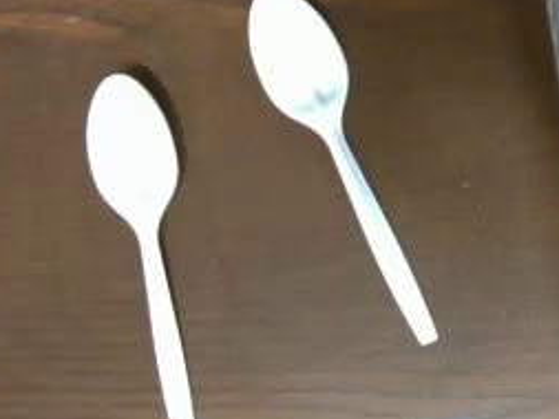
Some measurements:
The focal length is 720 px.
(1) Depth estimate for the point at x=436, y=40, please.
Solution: about 32.0 cm
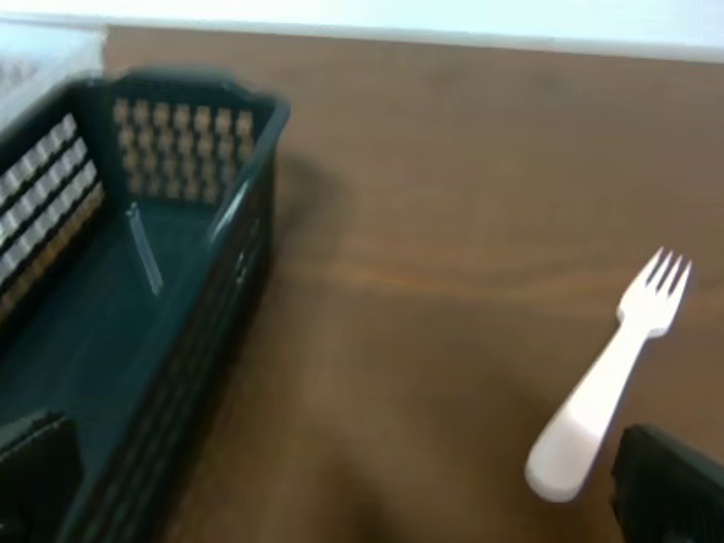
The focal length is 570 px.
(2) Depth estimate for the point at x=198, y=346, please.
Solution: about 21.6 cm
